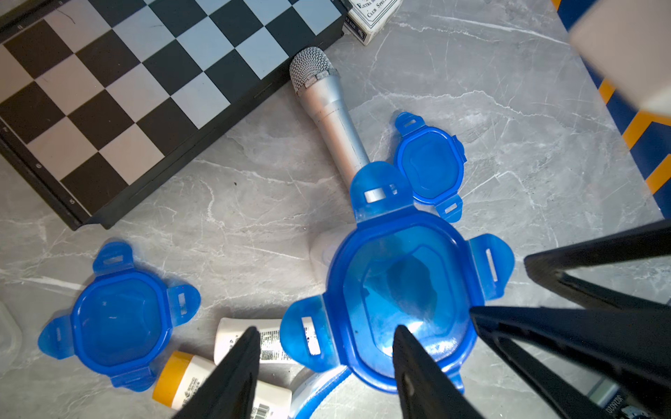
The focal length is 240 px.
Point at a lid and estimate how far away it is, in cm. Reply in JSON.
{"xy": [403, 294], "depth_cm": 11.7}
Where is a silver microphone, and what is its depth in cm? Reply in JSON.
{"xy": [330, 109], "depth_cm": 23.1}
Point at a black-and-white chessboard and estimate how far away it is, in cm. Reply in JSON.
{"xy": [126, 90], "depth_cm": 20.0}
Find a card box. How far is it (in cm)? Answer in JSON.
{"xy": [369, 17], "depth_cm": 26.7}
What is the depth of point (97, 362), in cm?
20.6
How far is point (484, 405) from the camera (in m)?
0.283
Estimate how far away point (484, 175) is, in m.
0.304
